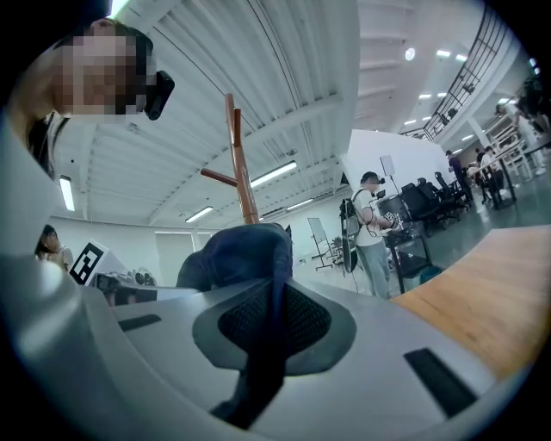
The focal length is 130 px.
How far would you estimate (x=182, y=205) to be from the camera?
3303mm

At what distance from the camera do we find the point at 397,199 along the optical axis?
87.58 inches

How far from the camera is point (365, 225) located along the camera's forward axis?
1268mm

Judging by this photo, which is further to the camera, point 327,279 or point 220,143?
point 327,279

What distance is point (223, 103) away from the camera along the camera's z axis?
4.178ft

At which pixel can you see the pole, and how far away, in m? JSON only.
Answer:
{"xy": [242, 173], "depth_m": 0.293}

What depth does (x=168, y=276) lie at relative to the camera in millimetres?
3500

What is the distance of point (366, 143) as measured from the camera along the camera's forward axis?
2.557m

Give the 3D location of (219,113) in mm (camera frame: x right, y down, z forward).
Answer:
(-757, -1401, 1387)

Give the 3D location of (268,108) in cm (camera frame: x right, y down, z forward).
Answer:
(-11.7, -155.8, 152.7)

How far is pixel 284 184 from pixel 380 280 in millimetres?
3346

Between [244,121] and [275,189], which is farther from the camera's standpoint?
[275,189]

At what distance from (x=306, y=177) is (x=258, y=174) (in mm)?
1479

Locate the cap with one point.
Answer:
(242, 257)

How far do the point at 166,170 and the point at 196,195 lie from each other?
114.7cm

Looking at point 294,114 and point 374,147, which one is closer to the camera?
point 294,114

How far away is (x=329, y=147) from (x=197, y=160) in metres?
2.911

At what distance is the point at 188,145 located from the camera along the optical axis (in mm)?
1693

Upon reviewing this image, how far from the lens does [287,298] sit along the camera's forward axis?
0.302 feet
